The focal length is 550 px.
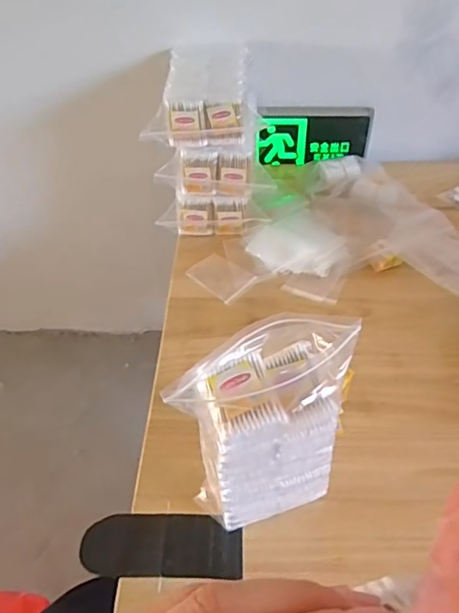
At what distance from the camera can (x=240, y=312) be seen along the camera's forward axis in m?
0.78

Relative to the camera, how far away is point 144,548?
581 mm

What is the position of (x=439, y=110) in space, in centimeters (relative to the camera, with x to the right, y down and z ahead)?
(38.5, -35.8, 97.5)

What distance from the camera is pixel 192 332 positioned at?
761 millimetres

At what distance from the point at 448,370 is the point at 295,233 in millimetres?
314

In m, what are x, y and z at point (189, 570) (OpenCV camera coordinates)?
(-0.040, 0.264, 0.561)

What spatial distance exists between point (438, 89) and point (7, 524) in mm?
1195

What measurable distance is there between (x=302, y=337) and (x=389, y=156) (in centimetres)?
65.2

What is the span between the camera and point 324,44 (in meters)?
0.99

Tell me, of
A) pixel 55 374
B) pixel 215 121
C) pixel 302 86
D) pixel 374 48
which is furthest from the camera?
pixel 55 374

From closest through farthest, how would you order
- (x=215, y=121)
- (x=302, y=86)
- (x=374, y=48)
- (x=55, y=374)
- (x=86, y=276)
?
(x=215, y=121)
(x=374, y=48)
(x=302, y=86)
(x=55, y=374)
(x=86, y=276)

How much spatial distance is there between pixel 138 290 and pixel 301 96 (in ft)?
3.38

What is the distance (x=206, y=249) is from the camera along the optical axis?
87.8cm

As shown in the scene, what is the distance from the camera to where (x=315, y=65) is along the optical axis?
39.80 inches

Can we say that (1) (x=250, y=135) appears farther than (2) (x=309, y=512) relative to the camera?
Yes

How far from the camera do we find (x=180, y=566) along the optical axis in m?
0.56

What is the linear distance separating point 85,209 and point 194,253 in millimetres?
1021

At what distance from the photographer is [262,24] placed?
3.382 ft

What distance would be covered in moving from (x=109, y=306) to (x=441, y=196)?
124.3 cm

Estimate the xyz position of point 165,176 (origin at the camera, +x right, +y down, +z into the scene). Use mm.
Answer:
(-100, -205, 854)

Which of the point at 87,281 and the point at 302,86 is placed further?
the point at 87,281

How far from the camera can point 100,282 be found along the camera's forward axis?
1.86m

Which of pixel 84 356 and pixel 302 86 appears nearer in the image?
pixel 302 86
